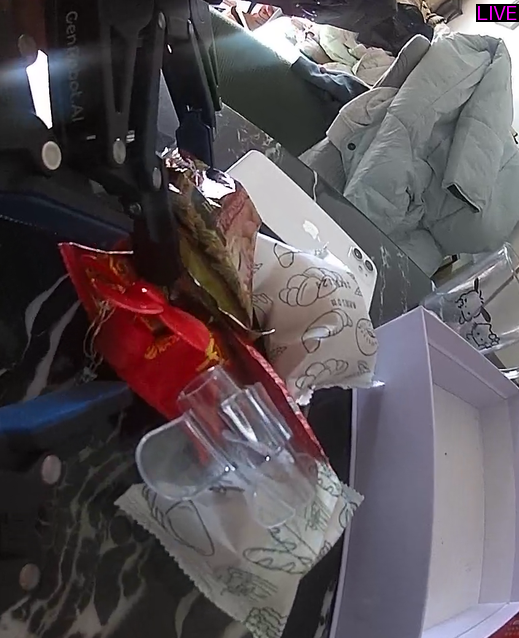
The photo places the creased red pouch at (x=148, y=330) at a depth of 13.4 cm.
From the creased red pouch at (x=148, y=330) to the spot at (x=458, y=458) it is 30.3 cm.
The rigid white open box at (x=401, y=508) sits 17.3 cm from the camera.
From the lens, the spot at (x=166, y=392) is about 14.0 cm away.
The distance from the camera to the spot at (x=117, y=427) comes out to 14.7 cm.
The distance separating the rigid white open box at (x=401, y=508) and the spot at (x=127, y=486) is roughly 13.9 cm.
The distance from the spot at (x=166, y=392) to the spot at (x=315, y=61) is 216.2 cm.
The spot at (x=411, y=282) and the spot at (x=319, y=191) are 13.5 cm apart.
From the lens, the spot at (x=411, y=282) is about 36.9 cm away.
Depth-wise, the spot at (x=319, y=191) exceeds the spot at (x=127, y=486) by 19.1 cm.
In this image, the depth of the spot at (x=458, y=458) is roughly 29.6 cm.
